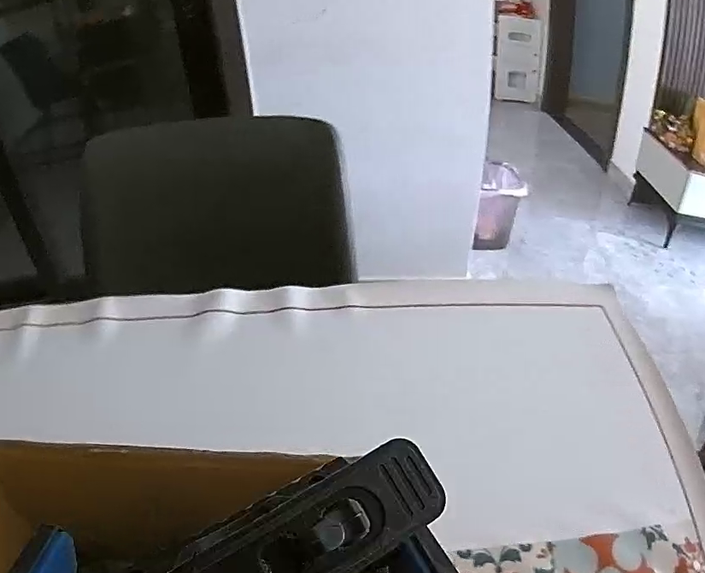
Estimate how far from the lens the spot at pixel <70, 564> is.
9.3 centimeters

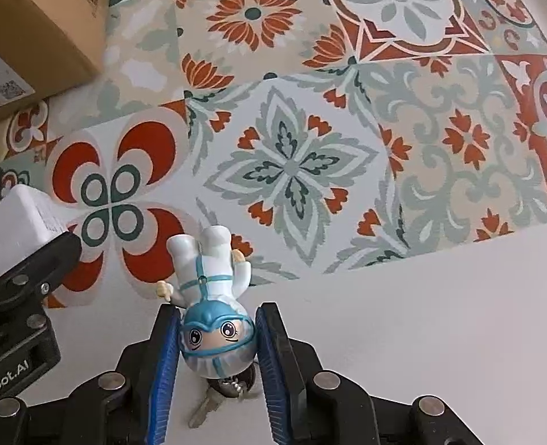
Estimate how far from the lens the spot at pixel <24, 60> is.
13.7 centimeters

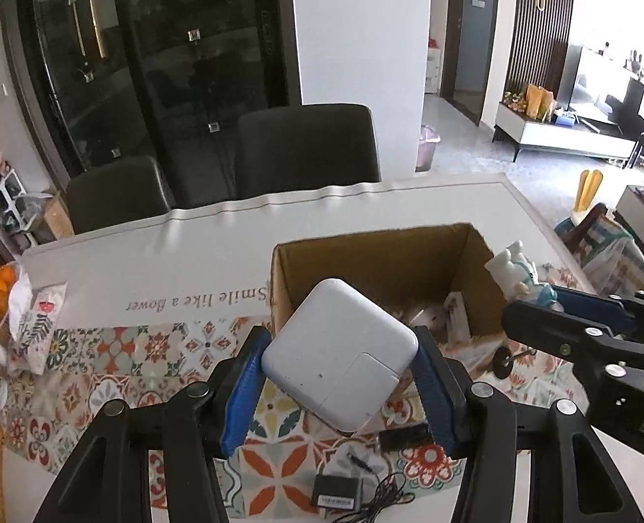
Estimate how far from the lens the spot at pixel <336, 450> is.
31.0 centimeters

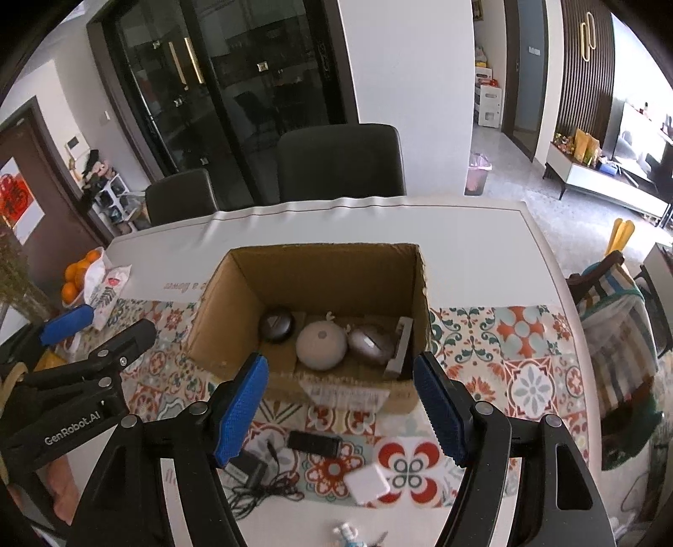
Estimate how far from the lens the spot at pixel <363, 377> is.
32.9 centimeters

